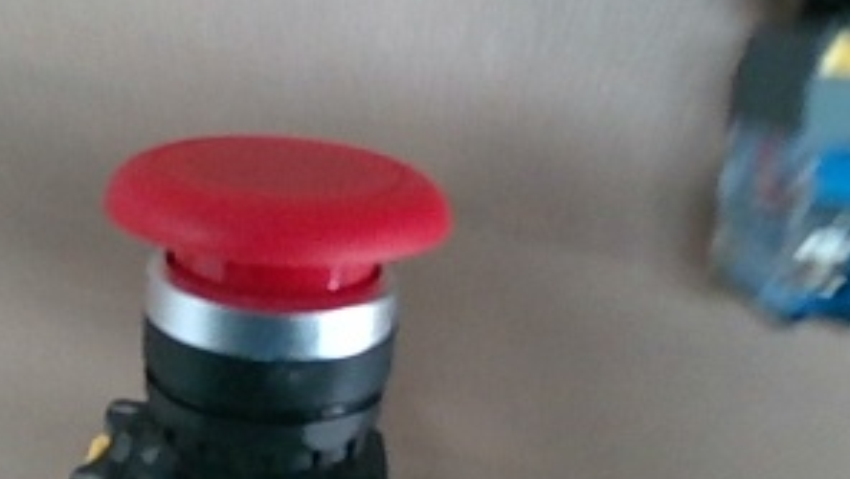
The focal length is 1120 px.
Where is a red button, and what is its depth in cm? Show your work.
Position in the image: (285, 225)
Edge pixels: (109, 212), (444, 235)
Apparent size = sqrt((444 - 109)^2 + (235 - 212)^2) = 336 px
Physical size: about 3.7 cm
Distance = focal length * physical size / apparent size = 1120 * 3.7 / 336 = 12.3 cm
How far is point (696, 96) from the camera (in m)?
0.17
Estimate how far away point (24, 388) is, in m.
0.19
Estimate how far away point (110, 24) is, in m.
0.18
